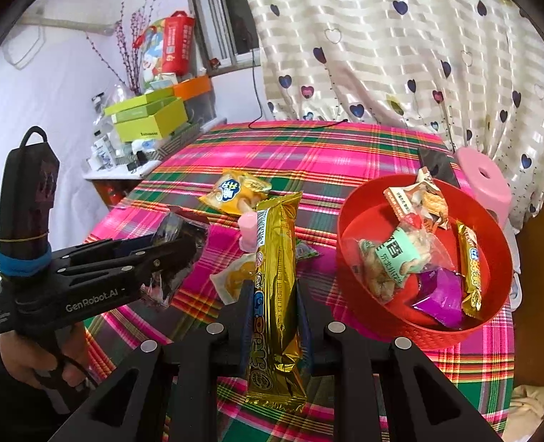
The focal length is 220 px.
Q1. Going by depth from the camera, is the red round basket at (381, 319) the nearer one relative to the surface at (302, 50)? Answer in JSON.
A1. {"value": true}

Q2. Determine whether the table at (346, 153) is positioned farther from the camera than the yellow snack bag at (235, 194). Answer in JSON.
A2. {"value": true}

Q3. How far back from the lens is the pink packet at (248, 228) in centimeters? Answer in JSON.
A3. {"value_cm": 25.1}

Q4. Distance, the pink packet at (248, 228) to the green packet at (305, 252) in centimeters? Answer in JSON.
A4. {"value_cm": 7.0}

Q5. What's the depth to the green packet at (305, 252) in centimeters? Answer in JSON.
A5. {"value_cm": 22.7}

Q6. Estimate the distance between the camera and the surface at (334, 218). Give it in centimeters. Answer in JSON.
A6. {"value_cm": 29.3}

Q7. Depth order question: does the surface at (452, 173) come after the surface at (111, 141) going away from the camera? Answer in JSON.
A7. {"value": false}

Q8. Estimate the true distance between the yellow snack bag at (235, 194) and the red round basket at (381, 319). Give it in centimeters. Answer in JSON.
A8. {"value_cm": 23.2}

